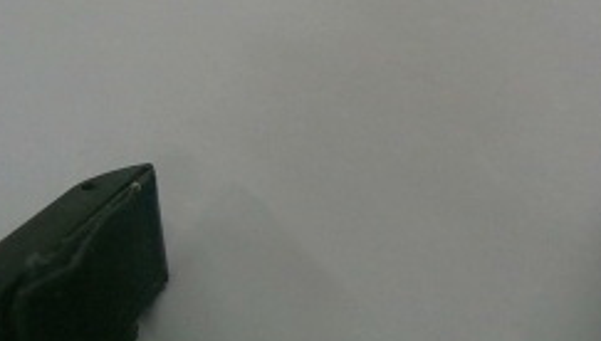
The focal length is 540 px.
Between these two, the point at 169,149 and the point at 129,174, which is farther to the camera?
the point at 169,149

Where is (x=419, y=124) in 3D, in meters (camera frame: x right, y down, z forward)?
(0.027, -0.010, 0.118)

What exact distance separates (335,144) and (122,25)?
60mm

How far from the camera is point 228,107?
124mm

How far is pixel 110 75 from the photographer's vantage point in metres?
0.129

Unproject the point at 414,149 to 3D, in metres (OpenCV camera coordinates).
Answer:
(0.025, -0.005, 0.116)

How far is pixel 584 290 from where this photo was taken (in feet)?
0.340

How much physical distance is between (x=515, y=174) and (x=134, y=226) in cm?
7.7

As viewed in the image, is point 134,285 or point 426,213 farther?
point 426,213

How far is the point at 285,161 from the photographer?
0.119 meters

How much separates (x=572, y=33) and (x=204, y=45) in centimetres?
8.8

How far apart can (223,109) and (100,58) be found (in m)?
0.033

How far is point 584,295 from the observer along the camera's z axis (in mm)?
103

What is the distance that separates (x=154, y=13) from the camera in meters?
0.135

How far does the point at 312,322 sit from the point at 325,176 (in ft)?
0.100

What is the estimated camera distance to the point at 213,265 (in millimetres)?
114

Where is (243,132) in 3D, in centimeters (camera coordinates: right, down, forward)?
(-1.2, -0.9, 12.2)

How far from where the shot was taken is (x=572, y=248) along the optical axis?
106 mm

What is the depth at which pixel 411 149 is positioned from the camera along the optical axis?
11.6cm

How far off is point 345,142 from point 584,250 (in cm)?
5.6

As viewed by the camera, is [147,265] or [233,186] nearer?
[147,265]
